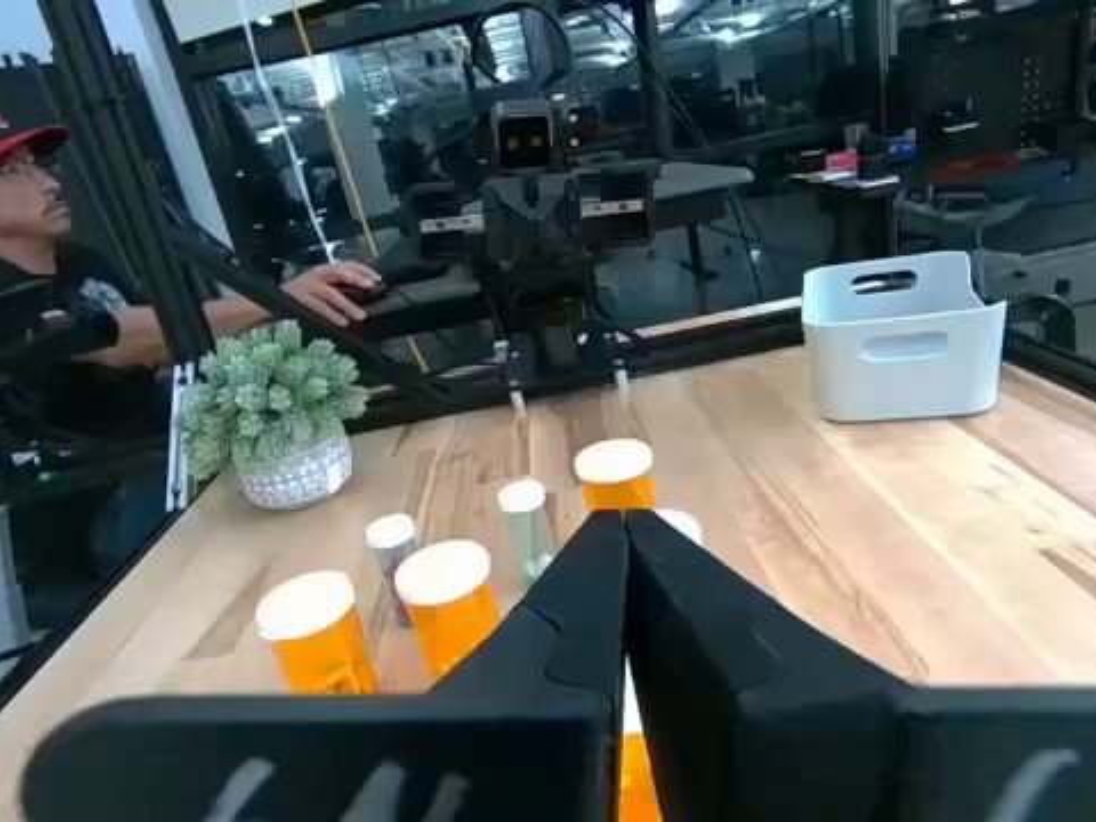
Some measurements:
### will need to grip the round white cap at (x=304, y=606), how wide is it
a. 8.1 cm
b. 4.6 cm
b

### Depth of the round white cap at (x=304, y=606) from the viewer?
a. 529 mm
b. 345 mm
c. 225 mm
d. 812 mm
b

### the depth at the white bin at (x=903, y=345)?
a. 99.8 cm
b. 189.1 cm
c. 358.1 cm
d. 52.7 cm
d

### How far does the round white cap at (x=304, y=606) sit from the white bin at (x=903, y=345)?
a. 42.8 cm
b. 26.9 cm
a

